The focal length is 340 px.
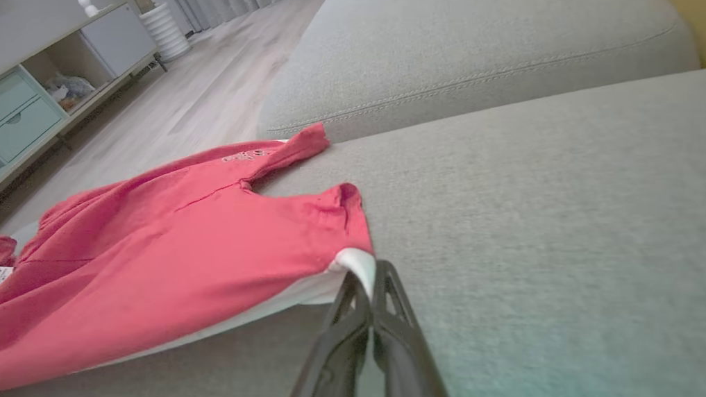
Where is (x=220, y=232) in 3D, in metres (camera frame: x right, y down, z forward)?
(-0.081, 0.021, 0.211)

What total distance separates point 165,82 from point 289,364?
2.88 meters

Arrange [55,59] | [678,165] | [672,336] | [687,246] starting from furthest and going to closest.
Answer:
[55,59], [678,165], [687,246], [672,336]

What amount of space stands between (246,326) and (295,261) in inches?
1.68

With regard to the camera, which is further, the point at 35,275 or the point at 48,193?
the point at 48,193

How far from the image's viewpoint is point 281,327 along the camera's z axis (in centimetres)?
16.0

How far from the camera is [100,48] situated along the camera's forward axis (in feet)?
7.62

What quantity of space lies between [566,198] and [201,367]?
0.656ft

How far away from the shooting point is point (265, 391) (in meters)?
0.14

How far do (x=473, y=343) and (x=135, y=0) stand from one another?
3638mm

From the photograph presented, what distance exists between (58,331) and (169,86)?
265.4cm

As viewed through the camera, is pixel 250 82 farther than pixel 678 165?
Yes

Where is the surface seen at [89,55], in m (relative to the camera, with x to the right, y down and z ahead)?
(-1.667, -0.898, 2.309)

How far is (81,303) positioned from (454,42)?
0.44m

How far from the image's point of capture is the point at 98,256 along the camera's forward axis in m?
0.24

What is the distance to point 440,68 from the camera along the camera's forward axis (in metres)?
0.41

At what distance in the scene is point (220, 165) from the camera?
304mm

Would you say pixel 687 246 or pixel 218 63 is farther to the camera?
pixel 218 63

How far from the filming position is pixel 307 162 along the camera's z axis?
29.7 cm

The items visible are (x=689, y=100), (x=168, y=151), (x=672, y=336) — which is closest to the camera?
(x=672, y=336)

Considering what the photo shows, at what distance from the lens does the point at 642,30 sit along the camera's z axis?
357 mm

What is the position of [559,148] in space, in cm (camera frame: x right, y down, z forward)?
(12.2, -2.9, 20.1)

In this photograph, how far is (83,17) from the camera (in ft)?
8.68
